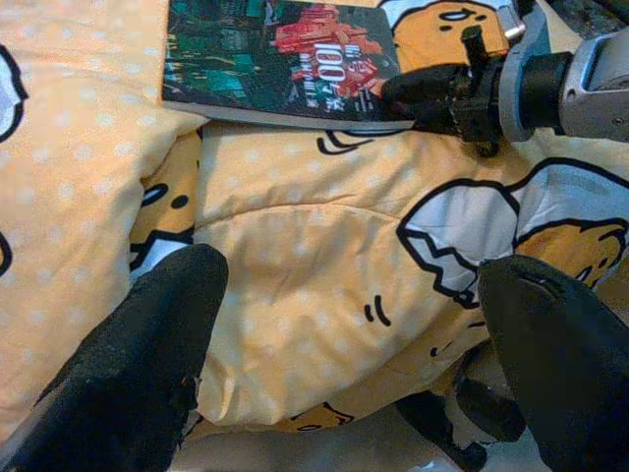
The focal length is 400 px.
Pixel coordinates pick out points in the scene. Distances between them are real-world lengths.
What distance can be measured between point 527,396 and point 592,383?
0.02 metres

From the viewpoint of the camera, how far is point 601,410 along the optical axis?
0.06m

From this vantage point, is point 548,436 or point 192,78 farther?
point 192,78

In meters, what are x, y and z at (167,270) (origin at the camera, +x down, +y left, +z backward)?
(0.007, 0.030, -0.081)

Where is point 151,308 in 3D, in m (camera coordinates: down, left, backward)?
(0.012, 0.029, -0.069)

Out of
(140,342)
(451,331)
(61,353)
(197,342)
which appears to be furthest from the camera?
(451,331)

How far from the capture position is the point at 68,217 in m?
0.24

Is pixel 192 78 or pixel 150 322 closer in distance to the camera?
pixel 150 322

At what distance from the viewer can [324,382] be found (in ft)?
1.10

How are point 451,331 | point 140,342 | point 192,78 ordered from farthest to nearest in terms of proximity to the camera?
point 451,331 > point 192,78 > point 140,342

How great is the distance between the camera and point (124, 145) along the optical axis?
9.75 inches

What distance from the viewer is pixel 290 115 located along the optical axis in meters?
0.31

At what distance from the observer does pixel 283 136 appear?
31.2 cm

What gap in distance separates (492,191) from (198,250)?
0.940 feet

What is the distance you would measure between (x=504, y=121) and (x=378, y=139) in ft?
0.30

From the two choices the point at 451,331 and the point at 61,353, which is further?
the point at 451,331

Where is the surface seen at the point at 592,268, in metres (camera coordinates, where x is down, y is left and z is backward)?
(0.030, -0.266, -0.386)

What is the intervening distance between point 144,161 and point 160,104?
0.05 meters

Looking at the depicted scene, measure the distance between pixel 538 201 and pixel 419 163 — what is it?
10.9cm

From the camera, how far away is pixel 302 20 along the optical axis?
354mm

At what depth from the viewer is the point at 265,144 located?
30.7 centimetres

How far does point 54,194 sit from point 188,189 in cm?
7.9

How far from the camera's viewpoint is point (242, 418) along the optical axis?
313 millimetres
